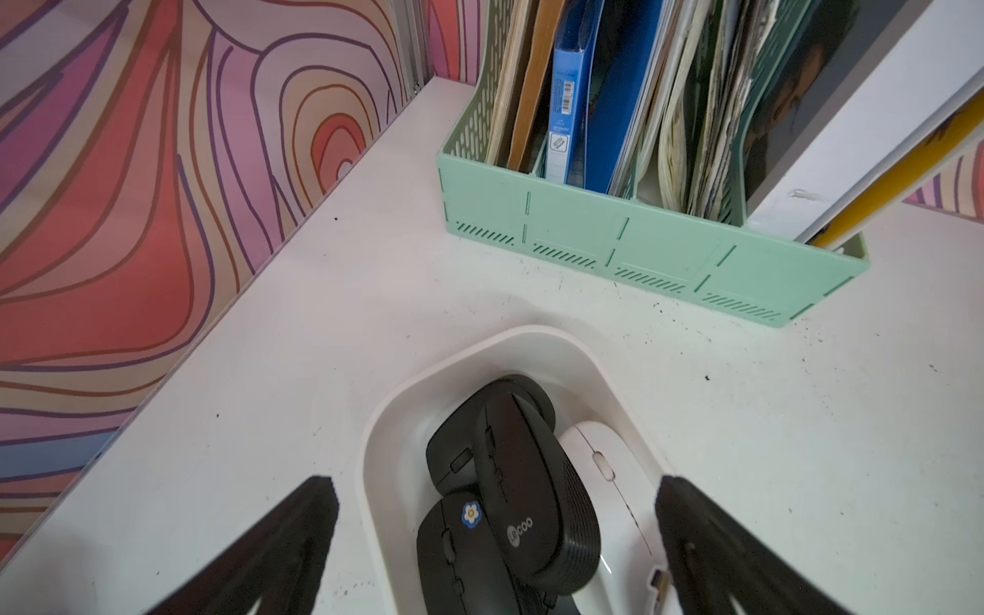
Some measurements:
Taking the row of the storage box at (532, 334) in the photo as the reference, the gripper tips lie below it.
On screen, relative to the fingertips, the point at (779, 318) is higher.
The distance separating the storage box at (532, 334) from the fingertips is 15.2 centimeters.
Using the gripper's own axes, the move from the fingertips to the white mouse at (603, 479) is 6.3 centimeters right, 8.5 centimeters down and 7.0 centimeters forward.
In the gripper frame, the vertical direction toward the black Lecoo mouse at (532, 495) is down.
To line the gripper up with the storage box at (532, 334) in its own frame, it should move 2.7 centimeters right and 4.0 centimeters down.
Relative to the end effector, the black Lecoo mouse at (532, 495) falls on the right.
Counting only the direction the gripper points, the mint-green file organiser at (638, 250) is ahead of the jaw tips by 21.5 centimeters.
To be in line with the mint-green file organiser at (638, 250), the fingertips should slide 12.3 centimeters right.
